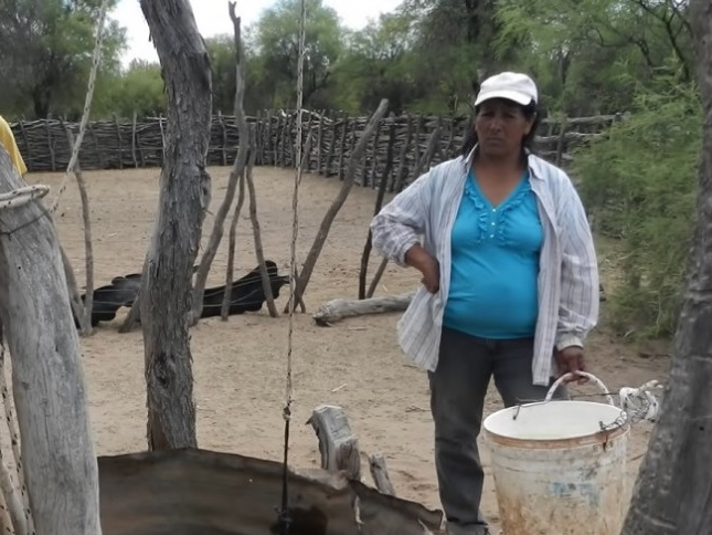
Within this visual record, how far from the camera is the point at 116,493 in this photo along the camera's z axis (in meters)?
3.22

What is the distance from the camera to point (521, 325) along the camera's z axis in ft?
10.2

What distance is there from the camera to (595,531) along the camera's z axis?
2886 millimetres

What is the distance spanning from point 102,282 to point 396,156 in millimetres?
8908

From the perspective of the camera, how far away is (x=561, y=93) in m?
16.1

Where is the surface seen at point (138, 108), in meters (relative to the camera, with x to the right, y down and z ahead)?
(-8.03, -5.85, 37.84)

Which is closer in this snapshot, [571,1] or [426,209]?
[426,209]

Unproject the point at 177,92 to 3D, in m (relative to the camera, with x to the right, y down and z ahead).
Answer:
(-0.66, -0.64, 3.77)

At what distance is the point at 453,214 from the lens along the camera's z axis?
315 cm

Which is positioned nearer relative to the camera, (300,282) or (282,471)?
(282,471)

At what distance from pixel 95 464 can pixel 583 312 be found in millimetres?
1613

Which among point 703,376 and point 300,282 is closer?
point 703,376

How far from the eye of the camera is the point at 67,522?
6.88ft

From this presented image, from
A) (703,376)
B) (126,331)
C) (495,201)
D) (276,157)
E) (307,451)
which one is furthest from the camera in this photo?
(276,157)

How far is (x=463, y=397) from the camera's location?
3227mm

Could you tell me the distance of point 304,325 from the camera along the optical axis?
7.99m

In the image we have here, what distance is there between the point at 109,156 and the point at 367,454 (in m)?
22.8

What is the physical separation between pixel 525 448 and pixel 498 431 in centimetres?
13

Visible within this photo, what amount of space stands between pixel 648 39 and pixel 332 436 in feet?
22.4

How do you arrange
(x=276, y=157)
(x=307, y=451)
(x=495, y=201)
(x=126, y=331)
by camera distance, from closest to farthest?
(x=495, y=201), (x=307, y=451), (x=126, y=331), (x=276, y=157)

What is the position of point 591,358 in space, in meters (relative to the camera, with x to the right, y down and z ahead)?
(1.55, 0.60, 6.91)

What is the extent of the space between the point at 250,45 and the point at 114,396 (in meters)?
35.0

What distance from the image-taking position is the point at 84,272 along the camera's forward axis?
412 inches
